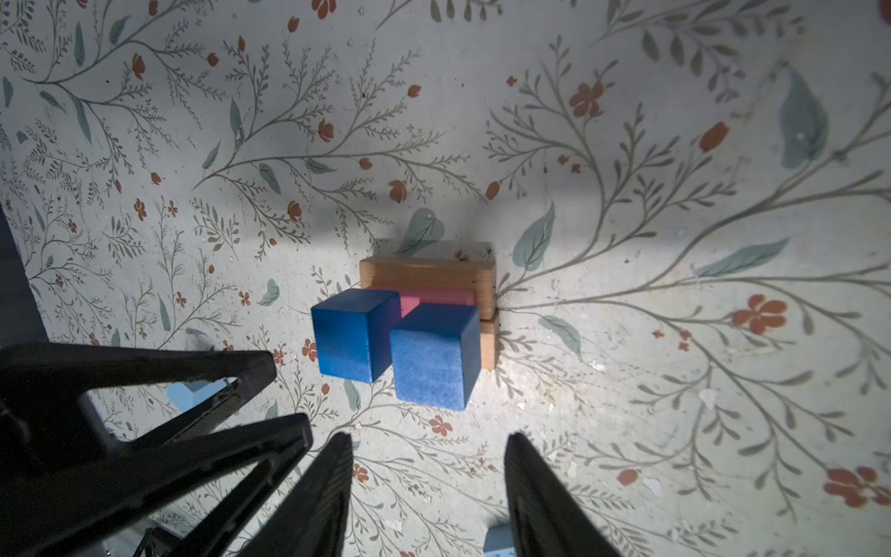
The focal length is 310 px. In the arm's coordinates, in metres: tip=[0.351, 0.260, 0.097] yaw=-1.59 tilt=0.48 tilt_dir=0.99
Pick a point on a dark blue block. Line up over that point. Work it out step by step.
Dark blue block: pixel (434, 339)
Going straight down, the gripper lands at: (454, 399)
Offset right in the picture ≈ -0.007 m
Offset up in the picture ≈ 0.022 m
Picture right, in the arm's axes = (cos(yaw), sin(yaw)) = (cos(-1.59), sin(-1.59)) = (-0.019, -1.000)
Picture up, in the arm's axes = (-sin(yaw), cos(yaw)) = (1.000, -0.019)
Move = offset right × picture right + offset up × picture up = -0.007 × (-0.019, -1.000) + 0.022 × (1.000, -0.019) = (0.022, 0.007) m
New position = tip + move = (0.351, 0.260) + (0.022, 0.007) = (0.373, 0.267) m
Length of the move = √(0.022² + 0.007²) = 0.023 m
Already lined up (within 0.02 m)? 0.023 ≥ 0.02, so no
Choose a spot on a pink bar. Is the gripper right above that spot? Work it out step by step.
Pink bar: pixel (413, 296)
Going straight down, the gripper lands at: (454, 399)
Offset right in the picture ≈ -0.031 m
Offset up in the picture ≈ 0.025 m
Picture right, in the arm's axes = (cos(yaw), sin(yaw)) = (cos(-1.59), sin(-1.59)) = (-0.019, -1.000)
Picture up, in the arm's axes = (-sin(yaw), cos(yaw)) = (1.000, -0.019)
Move = offset right × picture right + offset up × picture up = -0.031 × (-0.019, -1.000) + 0.025 × (1.000, -0.019) = (0.026, 0.031) m
New position = tip + move = (0.351, 0.260) + (0.026, 0.031) = (0.377, 0.291) m
Length of the move = √(0.026² + 0.031²) = 0.040 m
Lined up (within 0.02 m)? 0.040 ≥ 0.02, so no
